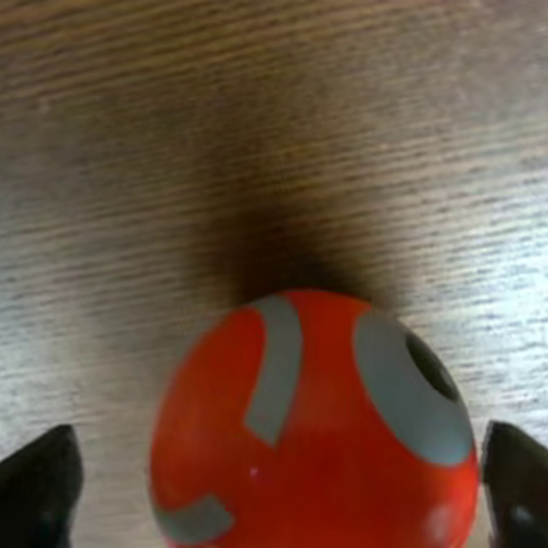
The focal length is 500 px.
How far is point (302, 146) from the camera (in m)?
0.10
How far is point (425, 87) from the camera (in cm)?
9.2
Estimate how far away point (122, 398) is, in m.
0.13
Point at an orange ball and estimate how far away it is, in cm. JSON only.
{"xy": [315, 451], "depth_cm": 6.4}
